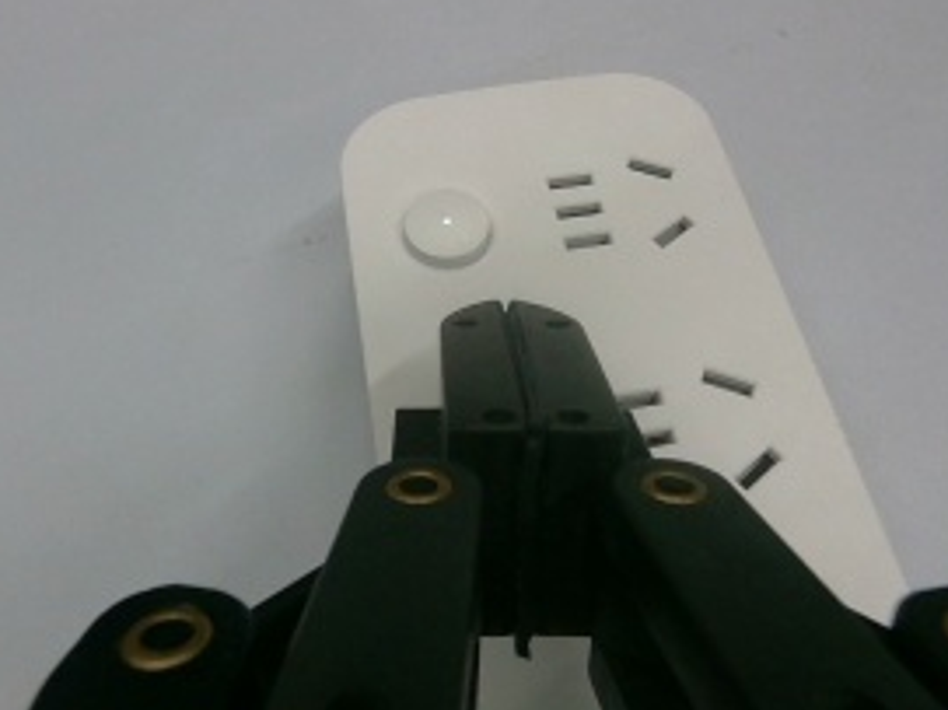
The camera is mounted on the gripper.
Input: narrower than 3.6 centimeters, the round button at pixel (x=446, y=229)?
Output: yes
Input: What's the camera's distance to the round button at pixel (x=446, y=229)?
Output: 13 centimeters or so.
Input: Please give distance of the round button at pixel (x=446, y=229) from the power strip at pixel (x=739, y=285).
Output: My estimate is 5 centimeters.
